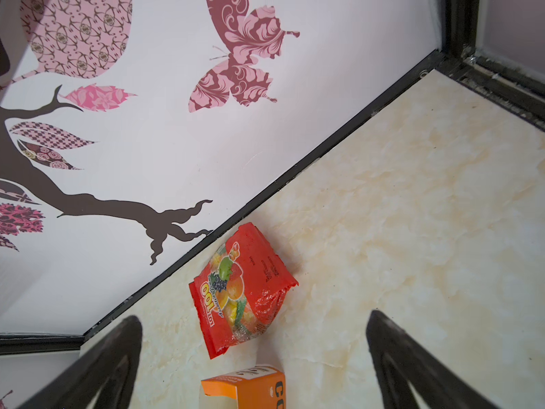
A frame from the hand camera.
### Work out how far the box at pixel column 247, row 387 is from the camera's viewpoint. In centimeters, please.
Looks like 26.1 centimeters.

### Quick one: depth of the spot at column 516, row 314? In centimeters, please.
Close to 24.0 centimeters.

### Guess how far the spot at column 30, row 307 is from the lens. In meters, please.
It's roughly 0.556 meters from the lens.

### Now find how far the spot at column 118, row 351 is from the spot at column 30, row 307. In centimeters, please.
Close to 77.8 centimeters.

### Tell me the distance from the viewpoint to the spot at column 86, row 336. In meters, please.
It's about 0.722 meters away.

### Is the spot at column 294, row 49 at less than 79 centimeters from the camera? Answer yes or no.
yes

